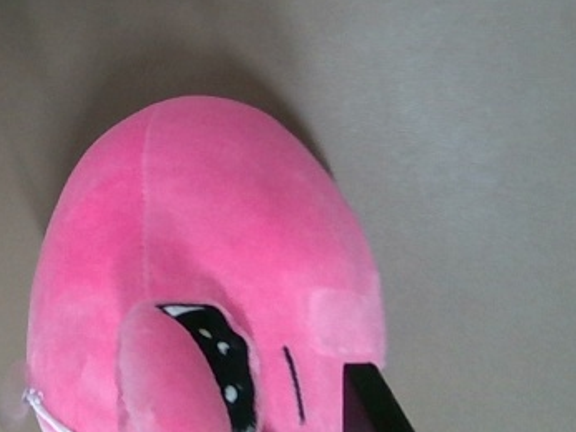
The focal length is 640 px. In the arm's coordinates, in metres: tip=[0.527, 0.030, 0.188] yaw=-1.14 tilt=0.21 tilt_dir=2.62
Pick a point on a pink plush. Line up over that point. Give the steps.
Pink plush: at (205, 298)
Where the gripper would land: (180, 307)
Error right in the image ≈ 0.004 m
Error up in the image ≈ -0.007 m
Image right, in the arm's axes = (cos(yaw), sin(yaw)) = (cos(-1.14), sin(-1.14)) = (0.418, -0.909)
Image up, in the arm's axes = (-sin(yaw), cos(yaw)) = (0.909, 0.418)
Move = error right × image right + error up × image up = 0.004 × (0.418, -0.909) + (-0.007) × (0.909, 0.418) = (-0.005, -0.007) m
Goal = tip + move = (0.527, 0.030) + (-0.005, -0.007) = (0.522, 0.023) m
Length of the move = √((-0.005)² + (-0.007)²) = 0.009 m
Lined up to begin with (within 0.02 m)? 0.009 < 0.02, so yes
